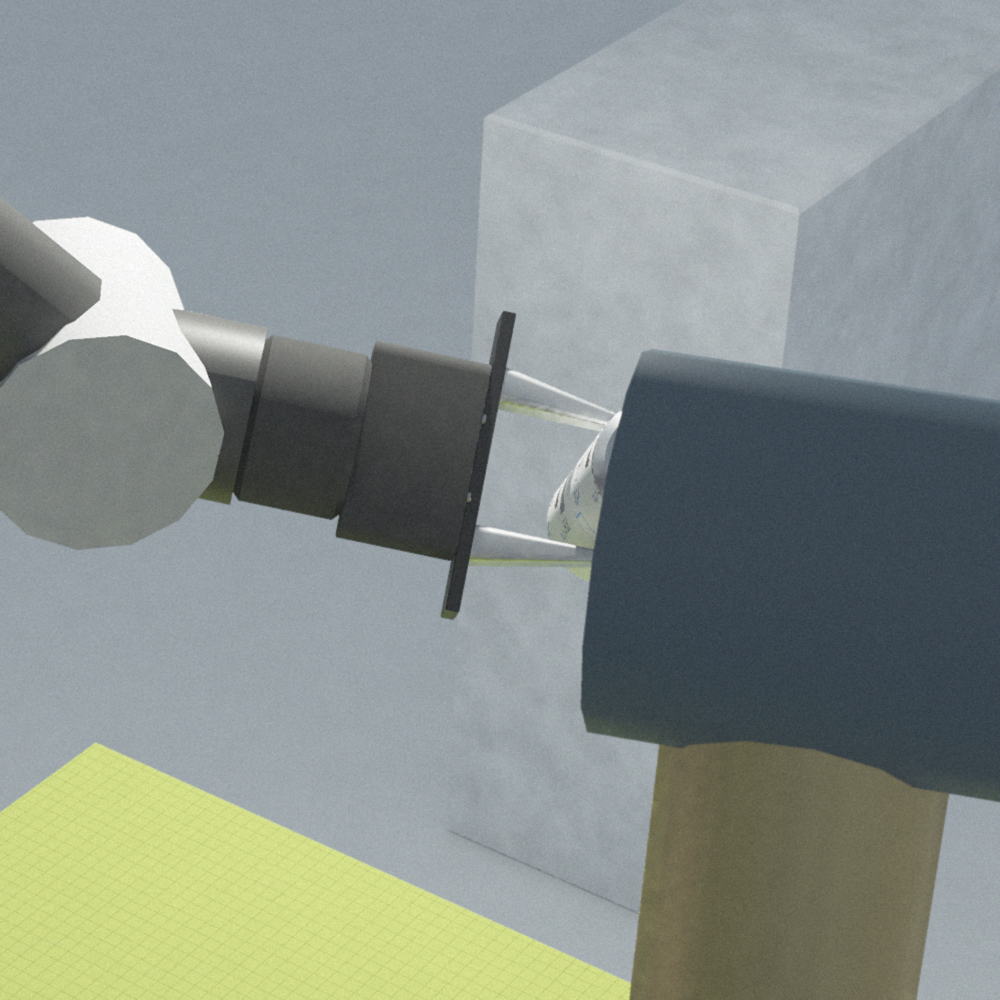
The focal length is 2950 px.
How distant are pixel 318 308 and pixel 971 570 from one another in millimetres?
3373

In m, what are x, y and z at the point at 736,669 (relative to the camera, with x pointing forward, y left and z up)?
(0.636, -0.051, -0.037)

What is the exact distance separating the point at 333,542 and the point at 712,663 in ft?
9.293

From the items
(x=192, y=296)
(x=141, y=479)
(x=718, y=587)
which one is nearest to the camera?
(x=718, y=587)

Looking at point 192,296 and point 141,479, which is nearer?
point 141,479

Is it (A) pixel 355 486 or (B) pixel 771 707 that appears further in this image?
(A) pixel 355 486

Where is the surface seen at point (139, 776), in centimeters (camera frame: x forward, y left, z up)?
(163.2, 19.9, -15.3)

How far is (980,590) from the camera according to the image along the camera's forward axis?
62.3 cm

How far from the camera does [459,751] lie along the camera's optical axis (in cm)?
293.5

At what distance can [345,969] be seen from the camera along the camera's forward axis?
1501 millimetres

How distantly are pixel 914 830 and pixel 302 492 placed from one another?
22.58 inches

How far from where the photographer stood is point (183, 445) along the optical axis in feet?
3.901

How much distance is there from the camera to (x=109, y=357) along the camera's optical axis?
3.806 ft

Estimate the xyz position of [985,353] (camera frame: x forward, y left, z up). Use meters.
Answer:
(2.974, -0.489, 0.148)

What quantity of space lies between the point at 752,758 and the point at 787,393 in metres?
0.081

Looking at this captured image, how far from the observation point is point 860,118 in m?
2.623

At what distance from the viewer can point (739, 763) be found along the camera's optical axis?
65.7 centimetres

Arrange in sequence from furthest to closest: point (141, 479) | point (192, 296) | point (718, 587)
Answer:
point (192, 296)
point (141, 479)
point (718, 587)

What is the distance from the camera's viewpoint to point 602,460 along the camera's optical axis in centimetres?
117.7

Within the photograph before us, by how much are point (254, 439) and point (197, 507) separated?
2.330m

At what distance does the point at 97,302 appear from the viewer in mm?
1179

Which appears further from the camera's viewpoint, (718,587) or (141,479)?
(141,479)

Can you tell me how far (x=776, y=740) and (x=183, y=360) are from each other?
1.847ft
